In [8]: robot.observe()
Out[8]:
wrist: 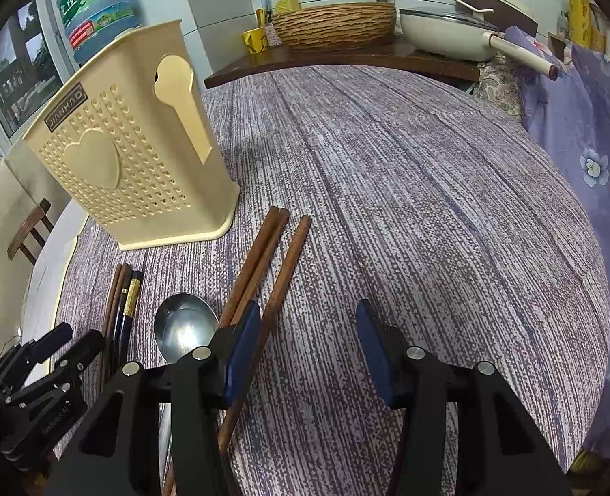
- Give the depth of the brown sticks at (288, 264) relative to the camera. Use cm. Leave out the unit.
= 15.0
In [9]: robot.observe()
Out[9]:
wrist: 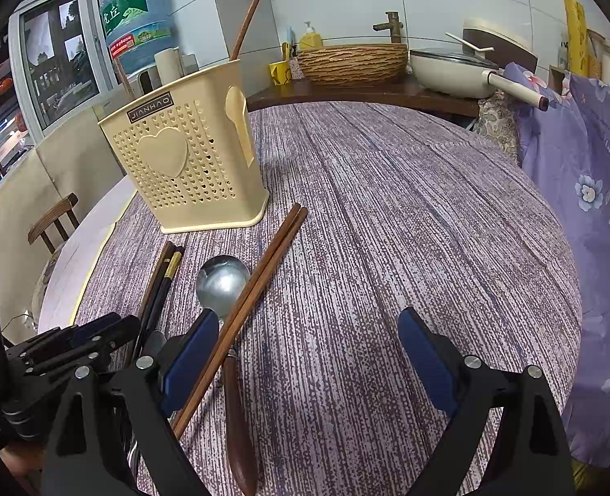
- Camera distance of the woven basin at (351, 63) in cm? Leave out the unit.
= 54.8
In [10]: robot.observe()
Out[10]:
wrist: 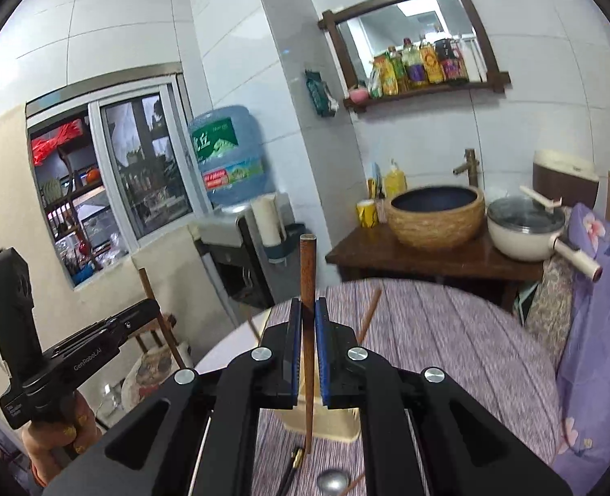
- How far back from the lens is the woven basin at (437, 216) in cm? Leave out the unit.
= 65.2
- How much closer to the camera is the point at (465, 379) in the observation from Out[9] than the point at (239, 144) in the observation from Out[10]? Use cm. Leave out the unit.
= 78.0
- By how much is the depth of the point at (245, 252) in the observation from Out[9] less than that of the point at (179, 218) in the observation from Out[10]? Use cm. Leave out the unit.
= 81.6
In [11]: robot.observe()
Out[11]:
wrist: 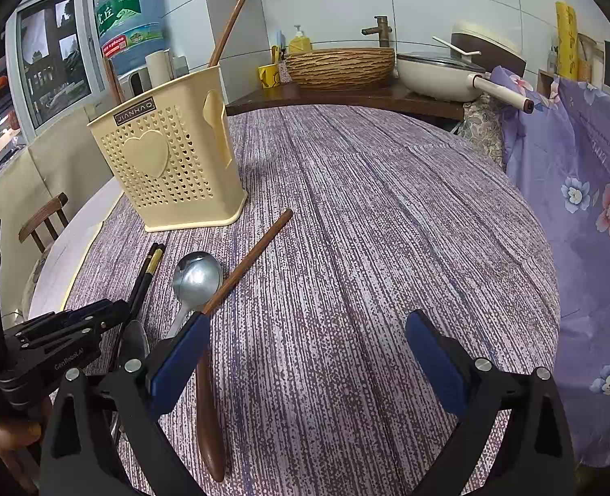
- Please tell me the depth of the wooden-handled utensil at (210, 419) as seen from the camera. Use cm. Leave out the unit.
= 11.5
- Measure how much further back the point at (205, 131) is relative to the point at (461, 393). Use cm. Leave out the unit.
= 12.4
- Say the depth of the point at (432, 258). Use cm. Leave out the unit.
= 18.3
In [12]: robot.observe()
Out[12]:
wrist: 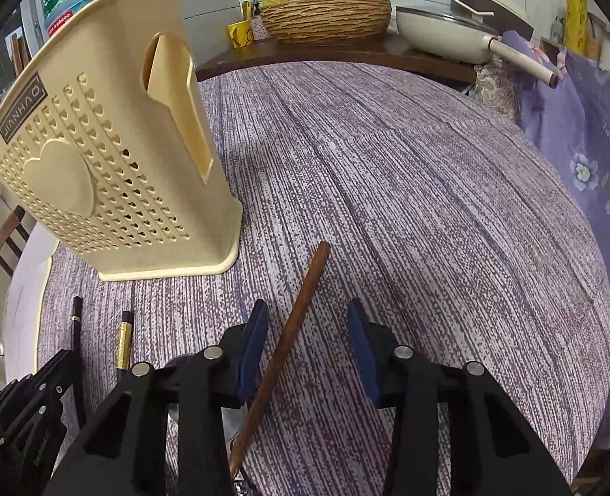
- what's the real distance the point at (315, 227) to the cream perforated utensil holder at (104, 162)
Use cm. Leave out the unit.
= 12.6
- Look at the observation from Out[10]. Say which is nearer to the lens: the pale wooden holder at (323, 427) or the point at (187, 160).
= pale wooden holder at (323, 427)
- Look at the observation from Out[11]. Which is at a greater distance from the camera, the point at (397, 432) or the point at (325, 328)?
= point at (325, 328)
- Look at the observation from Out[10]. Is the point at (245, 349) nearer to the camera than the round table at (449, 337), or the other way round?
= round table at (449, 337)
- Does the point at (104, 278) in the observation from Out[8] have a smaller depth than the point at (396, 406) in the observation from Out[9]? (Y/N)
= N
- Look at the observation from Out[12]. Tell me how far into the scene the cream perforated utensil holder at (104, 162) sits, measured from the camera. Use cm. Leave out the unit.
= 7.2
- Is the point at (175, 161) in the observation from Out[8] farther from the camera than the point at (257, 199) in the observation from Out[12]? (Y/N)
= N
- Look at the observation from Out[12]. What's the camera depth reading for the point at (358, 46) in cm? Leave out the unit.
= 46.3
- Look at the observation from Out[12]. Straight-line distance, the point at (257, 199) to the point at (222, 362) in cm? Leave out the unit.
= 13.1
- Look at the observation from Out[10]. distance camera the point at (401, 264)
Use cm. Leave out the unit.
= 75.6
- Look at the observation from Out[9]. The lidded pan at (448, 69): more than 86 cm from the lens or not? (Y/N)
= N
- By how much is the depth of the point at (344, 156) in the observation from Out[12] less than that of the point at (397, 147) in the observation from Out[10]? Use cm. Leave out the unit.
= 81.5
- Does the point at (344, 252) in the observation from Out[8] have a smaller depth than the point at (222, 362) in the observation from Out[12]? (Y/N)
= N
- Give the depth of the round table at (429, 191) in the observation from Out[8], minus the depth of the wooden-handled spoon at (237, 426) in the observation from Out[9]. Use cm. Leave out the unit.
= 5.9
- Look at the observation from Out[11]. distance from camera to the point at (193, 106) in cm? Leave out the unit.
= 15.9
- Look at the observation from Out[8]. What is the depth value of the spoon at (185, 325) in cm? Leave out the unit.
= 12.2
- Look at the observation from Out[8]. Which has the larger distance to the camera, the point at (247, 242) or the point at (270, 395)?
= point at (247, 242)
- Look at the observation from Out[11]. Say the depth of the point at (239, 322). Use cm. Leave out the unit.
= 16.9
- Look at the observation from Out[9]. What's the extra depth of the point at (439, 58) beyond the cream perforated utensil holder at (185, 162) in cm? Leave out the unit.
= 23.1
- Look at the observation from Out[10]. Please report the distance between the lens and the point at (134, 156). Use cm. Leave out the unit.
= 85.7
